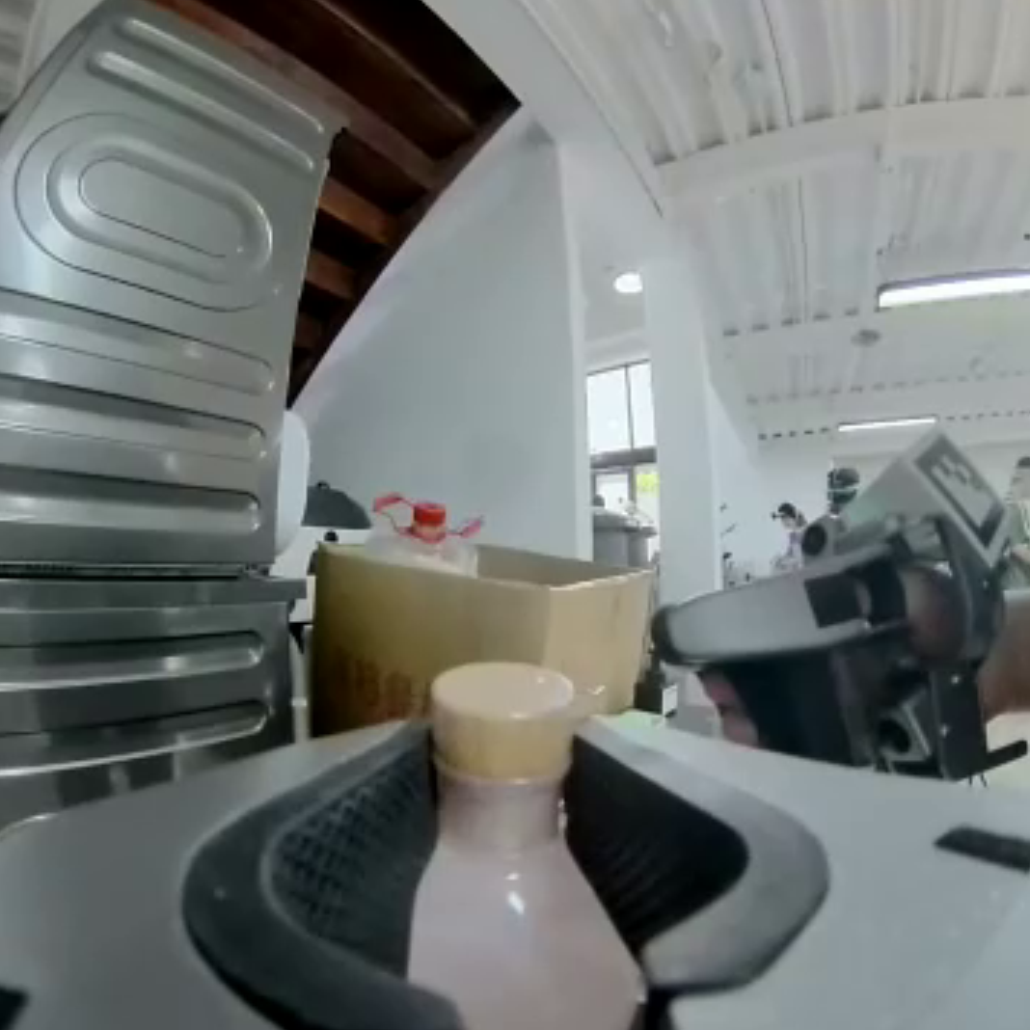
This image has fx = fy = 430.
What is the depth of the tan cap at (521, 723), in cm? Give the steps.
Physical size ≈ 3.5 cm
Opposite edges: (432, 723), (577, 723)
Size in pixels = 577 − 432 = 145 px
Distance = focal length × physical size ÷ size in pixels = 430 × 3.5 ÷ 145 = 10.4 cm
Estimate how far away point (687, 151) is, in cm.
152.1
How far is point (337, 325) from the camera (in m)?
1.71
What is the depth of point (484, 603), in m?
0.63
